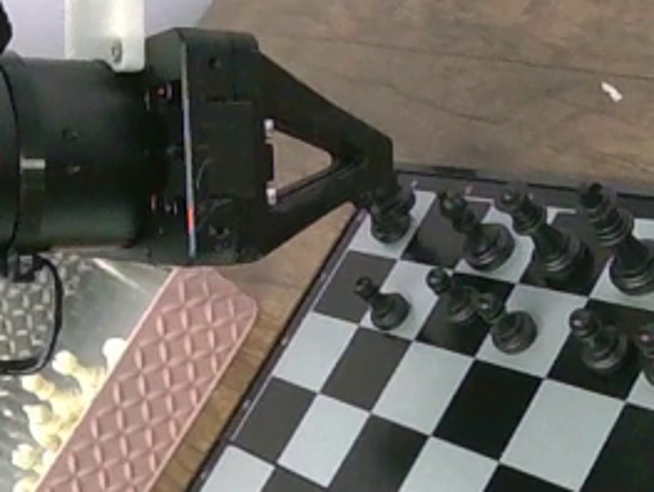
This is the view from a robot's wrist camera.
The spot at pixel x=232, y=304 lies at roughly 44.9 centimeters from the camera.
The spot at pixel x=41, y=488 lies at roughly 40.2 centimeters from the camera.
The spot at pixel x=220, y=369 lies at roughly 44.9 centimeters from the camera.
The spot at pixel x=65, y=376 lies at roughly 49.9 centimeters from the camera.
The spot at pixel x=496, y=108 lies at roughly 44.0 centimeters from the camera.
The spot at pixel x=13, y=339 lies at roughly 54.9 centimeters from the camera.
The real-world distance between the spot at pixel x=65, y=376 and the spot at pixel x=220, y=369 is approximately 9.9 centimeters.
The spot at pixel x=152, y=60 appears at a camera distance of 28.6 centimeters.
